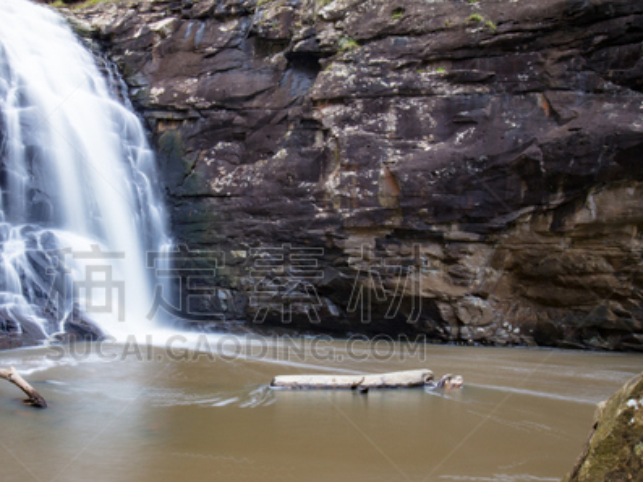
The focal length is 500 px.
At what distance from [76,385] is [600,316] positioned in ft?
30.3

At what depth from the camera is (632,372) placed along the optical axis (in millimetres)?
7612

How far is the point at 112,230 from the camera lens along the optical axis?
11294mm

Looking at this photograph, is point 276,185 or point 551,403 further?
point 276,185

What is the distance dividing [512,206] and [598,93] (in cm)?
225

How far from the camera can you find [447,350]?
31.8 feet

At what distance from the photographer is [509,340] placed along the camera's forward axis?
10454mm

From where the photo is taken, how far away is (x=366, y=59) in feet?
36.1

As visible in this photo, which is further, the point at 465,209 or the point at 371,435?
the point at 465,209

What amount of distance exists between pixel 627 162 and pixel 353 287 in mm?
5033

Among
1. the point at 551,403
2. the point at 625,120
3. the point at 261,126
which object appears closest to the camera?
the point at 551,403

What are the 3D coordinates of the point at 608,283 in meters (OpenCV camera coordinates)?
(4.98, 0.89, 10.11)

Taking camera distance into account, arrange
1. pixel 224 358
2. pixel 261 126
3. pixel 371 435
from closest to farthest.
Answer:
pixel 371 435, pixel 224 358, pixel 261 126

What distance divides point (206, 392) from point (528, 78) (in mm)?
8442

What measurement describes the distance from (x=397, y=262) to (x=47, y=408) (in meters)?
7.61

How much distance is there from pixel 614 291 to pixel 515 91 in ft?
13.3

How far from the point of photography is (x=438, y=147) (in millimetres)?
10530

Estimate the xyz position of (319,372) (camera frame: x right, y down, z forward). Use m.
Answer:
(-0.08, 1.84, 6.83)

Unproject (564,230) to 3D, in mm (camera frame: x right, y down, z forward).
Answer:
(4240, -72, 10203)

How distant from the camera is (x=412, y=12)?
36.2ft

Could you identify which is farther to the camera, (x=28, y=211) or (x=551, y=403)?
(x=28, y=211)

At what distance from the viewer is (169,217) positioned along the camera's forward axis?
1201cm

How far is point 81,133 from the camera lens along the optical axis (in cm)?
1169
